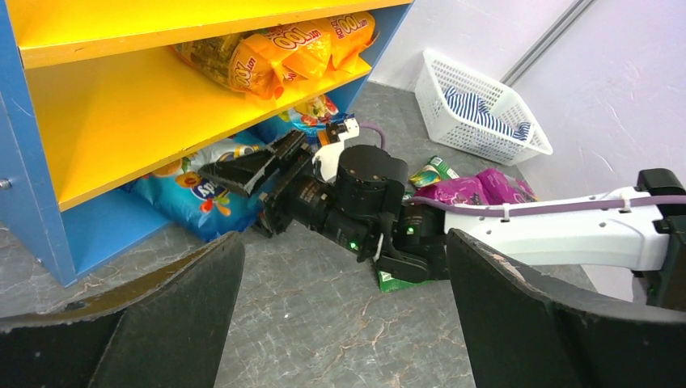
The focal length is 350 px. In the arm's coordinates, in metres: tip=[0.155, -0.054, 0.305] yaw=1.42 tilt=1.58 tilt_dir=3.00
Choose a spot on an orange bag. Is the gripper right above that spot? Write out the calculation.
Orange bag: at (349, 27)
Going straight down, the gripper lands at: (219, 384)
Gap right in the picture ≈ 0.049 m
Gap up in the picture ≈ 0.430 m
Picture right, in the arm's axes = (cos(yaw), sin(yaw)) = (cos(1.42), sin(1.42)) = (0.150, 0.989)
Picture up, in the arm's axes = (-sin(yaw), cos(yaw)) = (-0.989, 0.150)
Move = gap right × picture right + gap up × picture up = 0.049 × (0.150, 0.989) + 0.430 × (-0.989, 0.150) = (-0.418, 0.113) m
Target = tip + move = (0.155, -0.054) + (-0.418, 0.113) = (-0.263, 0.059) m
Distance to move = √((-0.418)² + 0.113²) = 0.433 m
Lined up (within 0.02 m)? 0.433 ≥ 0.02, so no
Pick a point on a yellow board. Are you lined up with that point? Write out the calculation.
Yellow board: at (132, 111)
Going straight down, the gripper lands at: (219, 384)
Gap right in the picture ≈ -0.151 m
Gap up in the picture ≈ 0.194 m
Picture right, in the arm's axes = (cos(yaw), sin(yaw)) = (cos(1.42), sin(1.42)) = (0.150, 0.989)
Picture up, in the arm's axes = (-sin(yaw), cos(yaw)) = (-0.989, 0.150)
Move = gap right × picture right + gap up × picture up = -0.151 × (0.150, 0.989) + 0.194 × (-0.989, 0.150) = (-0.215, -0.120) m
Target = tip + move = (0.155, -0.054) + (-0.215, -0.120) = (-0.060, -0.174) m
Distance to move = √((-0.215)² + (-0.120)²) = 0.246 m
Lined up (within 0.02 m)? 0.246 ≥ 0.02, so no
